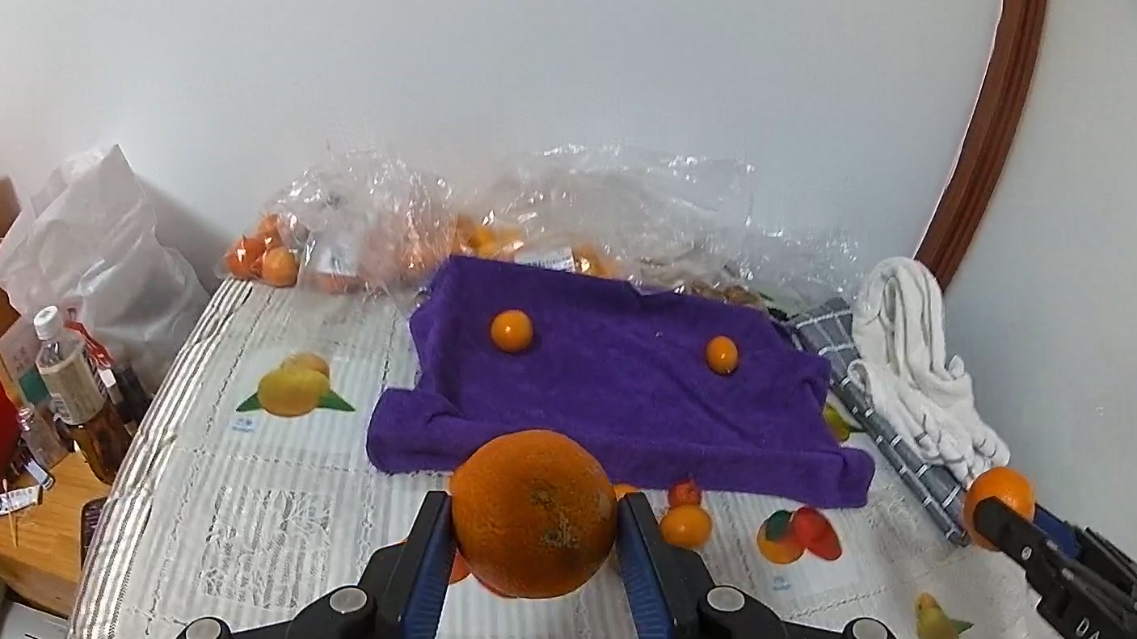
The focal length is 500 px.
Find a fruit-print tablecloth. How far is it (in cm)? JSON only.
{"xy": [285, 506], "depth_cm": 26.8}
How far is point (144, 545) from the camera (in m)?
0.22
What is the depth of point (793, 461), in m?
0.34
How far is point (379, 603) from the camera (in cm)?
7.6
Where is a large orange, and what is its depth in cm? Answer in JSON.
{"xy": [533, 522], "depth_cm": 10.4}
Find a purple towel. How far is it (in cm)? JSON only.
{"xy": [625, 401], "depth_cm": 39.5}
